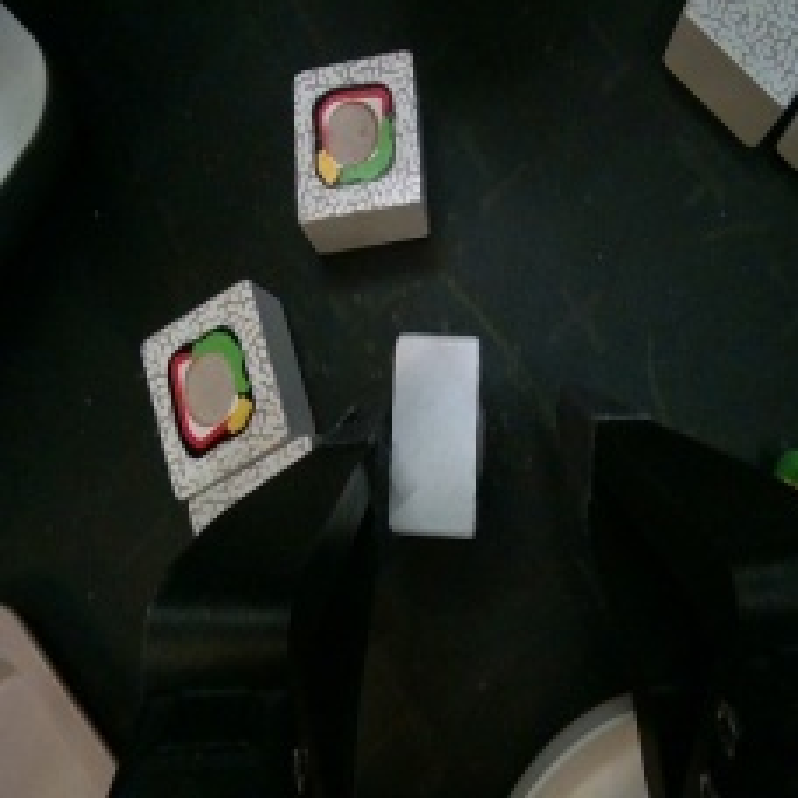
Tell me how far into the scene the plain white rectangular block at (439,435) sits, measured from the camera.
13.3 cm
From this photo, how wide is the plain white rectangular block at (439,435)?
2.1 cm
Give the depth of the black table at (593,253) relative to the camera.
17.2 cm
